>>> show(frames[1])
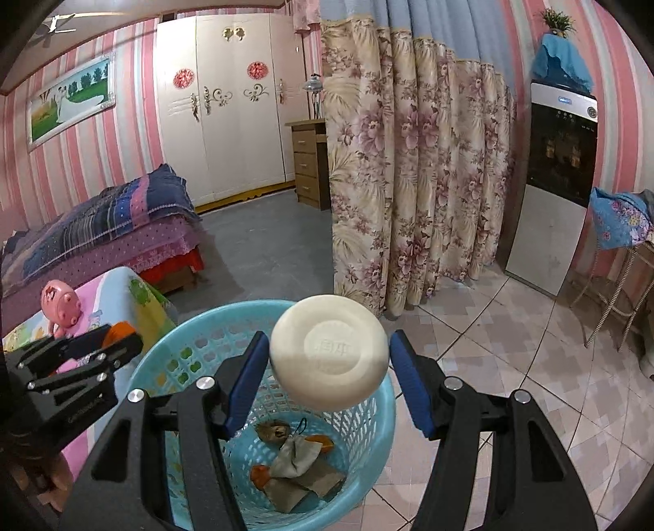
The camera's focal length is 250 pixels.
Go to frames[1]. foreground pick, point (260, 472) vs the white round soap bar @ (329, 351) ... white round soap bar @ (329, 351)
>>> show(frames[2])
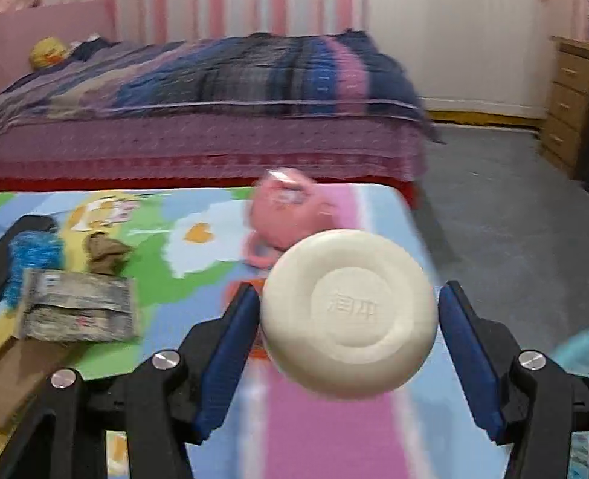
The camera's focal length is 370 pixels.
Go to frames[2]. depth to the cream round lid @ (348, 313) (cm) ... 11.4
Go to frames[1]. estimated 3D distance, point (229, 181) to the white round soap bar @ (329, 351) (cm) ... 258.1
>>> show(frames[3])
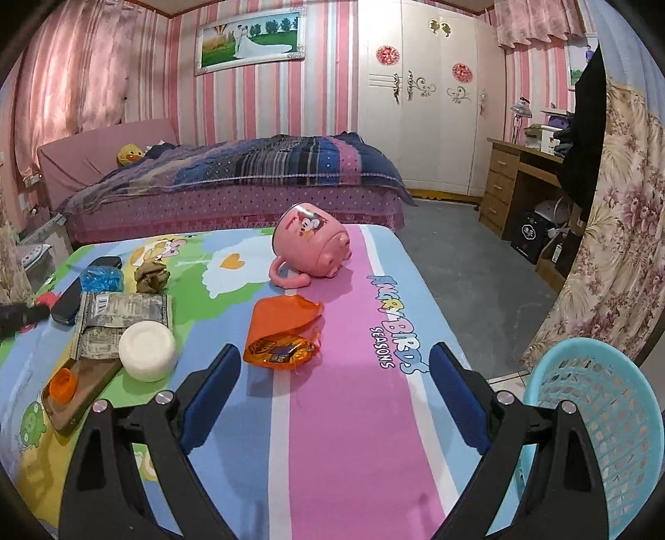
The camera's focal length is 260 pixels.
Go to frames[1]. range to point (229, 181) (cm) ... 230.9
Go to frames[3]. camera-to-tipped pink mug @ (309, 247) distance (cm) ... 27.3
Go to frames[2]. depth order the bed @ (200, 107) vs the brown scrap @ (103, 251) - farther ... bed
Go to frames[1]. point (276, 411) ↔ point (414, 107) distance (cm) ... 72.8
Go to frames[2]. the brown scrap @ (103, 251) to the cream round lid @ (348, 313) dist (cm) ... 31.3
